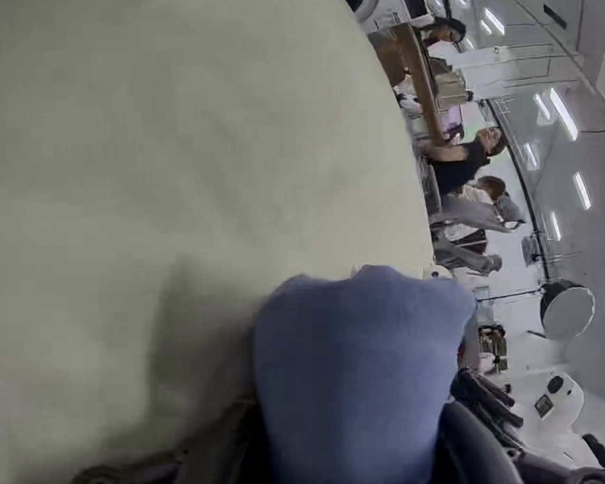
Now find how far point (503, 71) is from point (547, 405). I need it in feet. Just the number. 26.2
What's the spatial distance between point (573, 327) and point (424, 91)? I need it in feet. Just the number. 9.9
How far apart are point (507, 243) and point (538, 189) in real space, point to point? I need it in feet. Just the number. 5.5
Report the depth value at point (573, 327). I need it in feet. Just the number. 6.1
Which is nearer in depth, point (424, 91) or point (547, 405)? point (424, 91)
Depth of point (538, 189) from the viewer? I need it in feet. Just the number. 15.1
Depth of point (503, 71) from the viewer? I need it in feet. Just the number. 14.0
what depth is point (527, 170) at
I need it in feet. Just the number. 15.8
